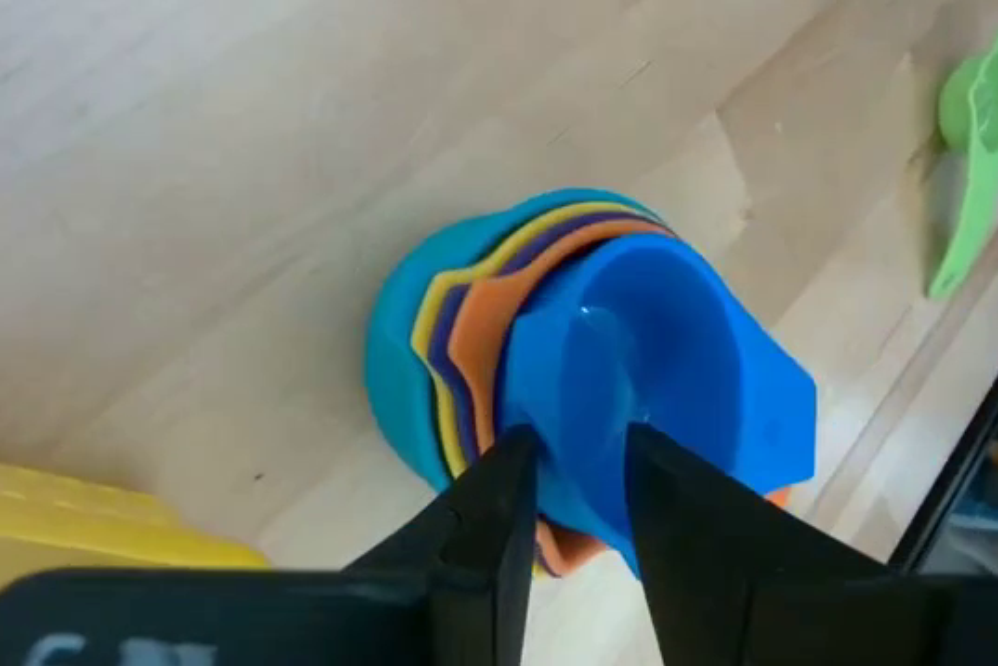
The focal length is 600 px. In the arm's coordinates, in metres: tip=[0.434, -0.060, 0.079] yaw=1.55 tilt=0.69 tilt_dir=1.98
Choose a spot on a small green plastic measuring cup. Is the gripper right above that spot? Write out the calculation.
Small green plastic measuring cup: at (982, 99)
Where the gripper would land: (577, 447)
Gap right in the image ≈ 0.303 m
Gap up in the image ≈ 0.125 m
Image right, in the arm's axes = (cos(yaw), sin(yaw)) = (cos(1.55), sin(1.55)) = (0.021, 1.000)
Image up, in the arm's axes = (-sin(yaw), cos(yaw)) = (-1.000, 0.021)
Move = gap right × image right + gap up × image up = 0.303 × (0.021, 1.000) + 0.125 × (-1.000, 0.021) = (-0.119, 0.306) m
New position = tip + move = (0.434, -0.060) + (-0.119, 0.306) = (0.315, 0.246) m
Length of the move = √((-0.119)² + 0.306²) = 0.328 m
Lined up (within 0.02 m)? 0.328 ≥ 0.02, so no
